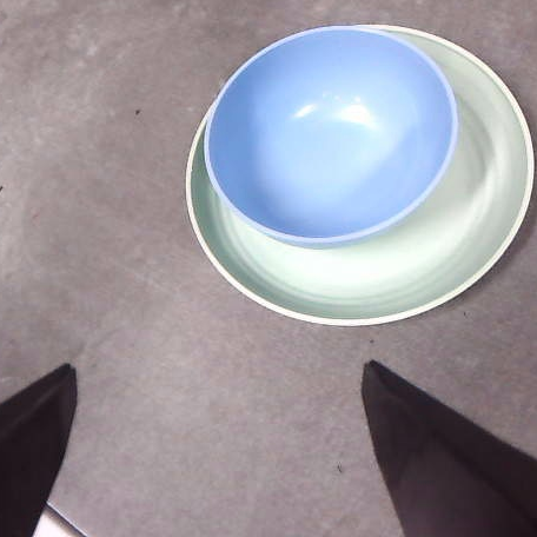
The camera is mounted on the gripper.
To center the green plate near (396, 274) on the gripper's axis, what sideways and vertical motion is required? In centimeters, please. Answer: It's 10.4 cm to the right and 5.3 cm down in the gripper's frame.
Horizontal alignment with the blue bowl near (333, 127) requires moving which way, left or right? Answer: Right.
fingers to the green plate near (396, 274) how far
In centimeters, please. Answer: That's about 21.7 cm.
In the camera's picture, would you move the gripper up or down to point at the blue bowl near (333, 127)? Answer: Move up in the image.
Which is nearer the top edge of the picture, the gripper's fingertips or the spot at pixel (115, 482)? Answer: The gripper's fingertips are closer to the top edge than the spot at pixel (115, 482).
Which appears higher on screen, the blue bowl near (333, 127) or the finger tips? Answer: In the 2D image, the blue bowl near (333, 127) appears higher than the finger tips.
